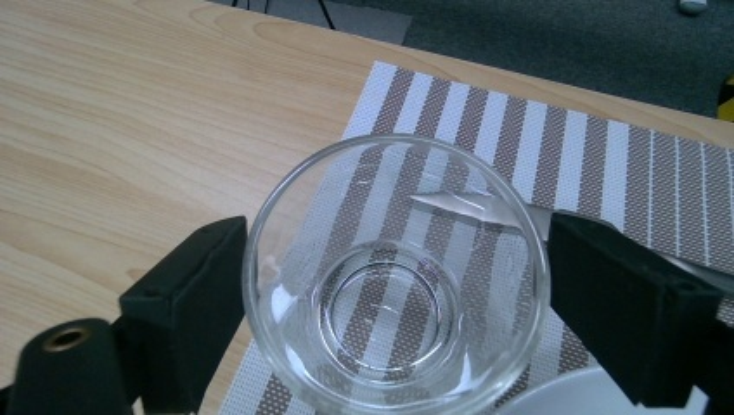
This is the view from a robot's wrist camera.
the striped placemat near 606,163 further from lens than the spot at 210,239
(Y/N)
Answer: Y.
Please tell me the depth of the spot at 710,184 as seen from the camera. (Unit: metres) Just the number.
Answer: 0.193
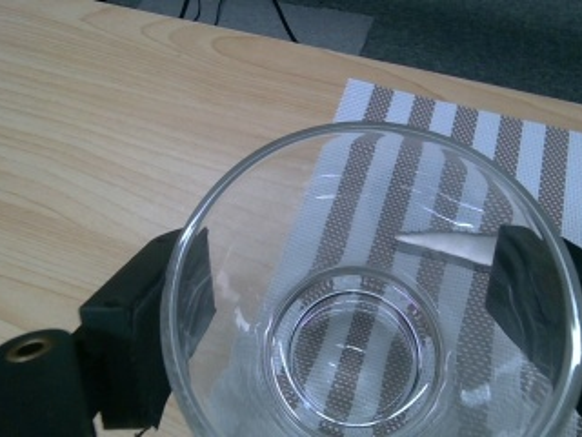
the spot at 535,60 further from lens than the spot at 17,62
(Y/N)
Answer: Y.
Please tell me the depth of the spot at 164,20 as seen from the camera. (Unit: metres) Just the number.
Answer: 0.251
